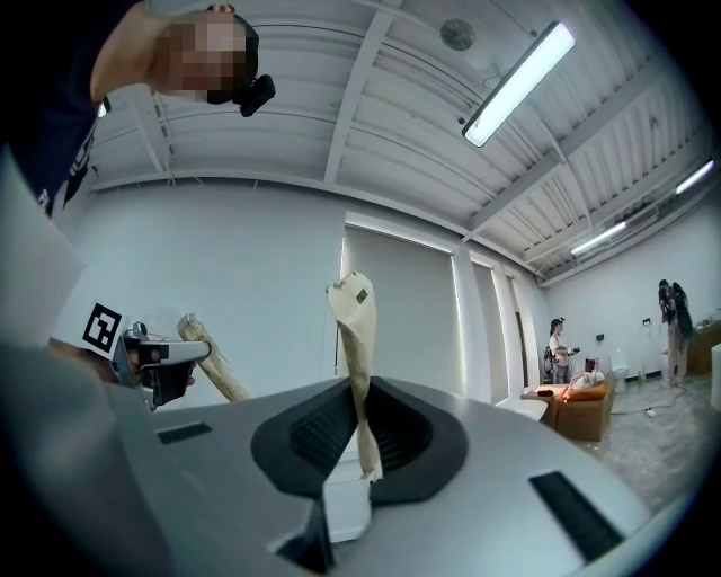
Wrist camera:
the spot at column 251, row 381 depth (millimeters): 971
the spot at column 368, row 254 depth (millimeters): 1808
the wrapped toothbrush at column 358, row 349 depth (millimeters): 92
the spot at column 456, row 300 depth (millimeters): 2042
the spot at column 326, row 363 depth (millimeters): 1171
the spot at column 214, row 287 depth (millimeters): 1066
